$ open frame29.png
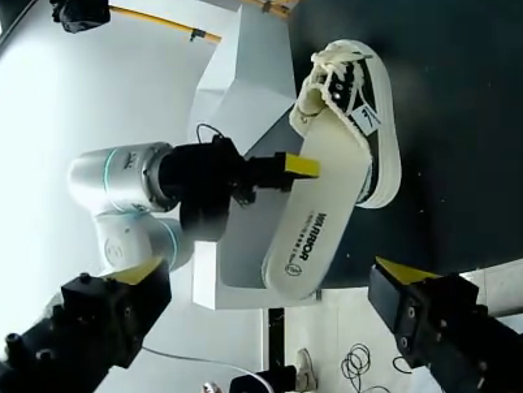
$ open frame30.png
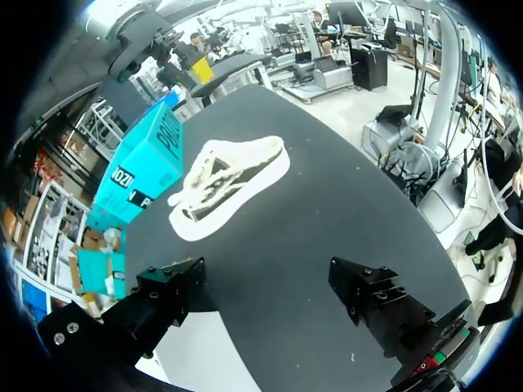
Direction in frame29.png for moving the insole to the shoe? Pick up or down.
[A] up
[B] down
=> B
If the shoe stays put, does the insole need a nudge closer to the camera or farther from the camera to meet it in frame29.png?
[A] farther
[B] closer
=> A
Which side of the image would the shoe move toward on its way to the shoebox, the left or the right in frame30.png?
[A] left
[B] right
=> A
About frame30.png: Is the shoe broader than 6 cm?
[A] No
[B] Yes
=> B
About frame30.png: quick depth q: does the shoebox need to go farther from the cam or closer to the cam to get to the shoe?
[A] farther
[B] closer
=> B
